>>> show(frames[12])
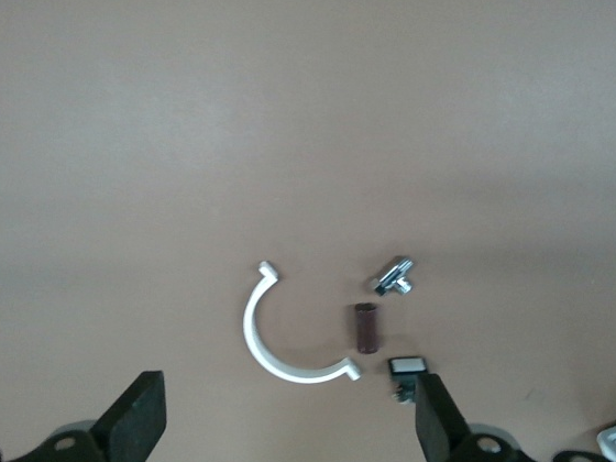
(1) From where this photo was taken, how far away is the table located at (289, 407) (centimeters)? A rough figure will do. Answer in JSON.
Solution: {"estimate_cm": 60}
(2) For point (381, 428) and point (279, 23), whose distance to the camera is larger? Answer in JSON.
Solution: {"estimate": "point (381, 428)"}
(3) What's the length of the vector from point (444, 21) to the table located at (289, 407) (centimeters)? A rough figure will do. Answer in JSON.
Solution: {"estimate_cm": 54}
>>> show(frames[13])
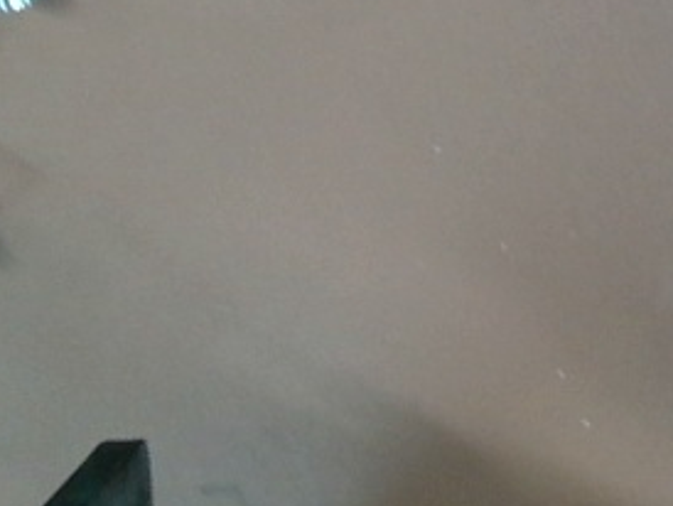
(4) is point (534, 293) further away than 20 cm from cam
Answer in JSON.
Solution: {"estimate": true}
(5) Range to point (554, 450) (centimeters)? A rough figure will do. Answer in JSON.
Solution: {"estimate_cm": 37}
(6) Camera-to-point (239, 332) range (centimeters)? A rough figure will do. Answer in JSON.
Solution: {"estimate_cm": 38}
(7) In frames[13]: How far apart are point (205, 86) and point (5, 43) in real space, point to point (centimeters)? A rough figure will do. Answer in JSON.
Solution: {"estimate_cm": 7}
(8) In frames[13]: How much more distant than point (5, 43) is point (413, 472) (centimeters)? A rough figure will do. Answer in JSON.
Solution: {"estimate_cm": 7}
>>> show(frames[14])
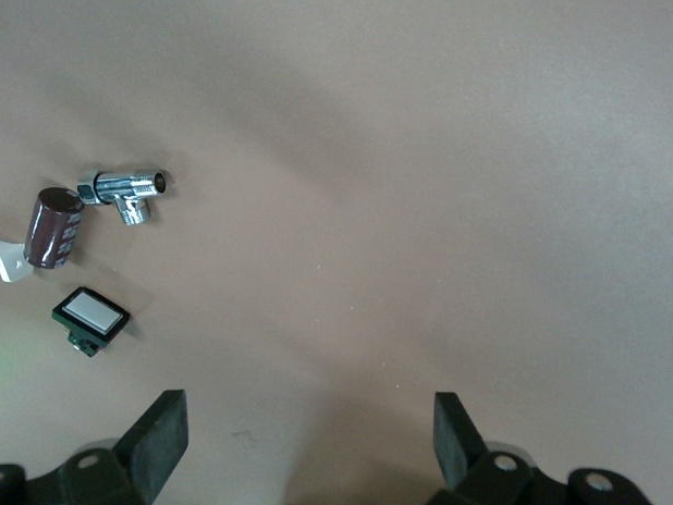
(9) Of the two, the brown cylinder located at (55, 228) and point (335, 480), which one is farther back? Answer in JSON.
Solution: {"estimate": "point (335, 480)"}
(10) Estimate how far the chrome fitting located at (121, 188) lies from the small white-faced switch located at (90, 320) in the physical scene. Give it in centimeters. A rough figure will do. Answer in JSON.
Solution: {"estimate_cm": 13}
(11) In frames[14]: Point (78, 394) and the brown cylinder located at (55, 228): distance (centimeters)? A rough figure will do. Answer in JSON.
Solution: {"estimate_cm": 22}
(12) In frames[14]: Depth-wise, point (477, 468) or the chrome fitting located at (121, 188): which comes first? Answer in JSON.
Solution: {"estimate": "point (477, 468)"}
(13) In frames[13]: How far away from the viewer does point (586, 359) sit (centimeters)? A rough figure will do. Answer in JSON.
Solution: {"estimate_cm": 34}
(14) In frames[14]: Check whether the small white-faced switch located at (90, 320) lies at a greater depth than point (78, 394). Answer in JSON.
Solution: {"estimate": false}
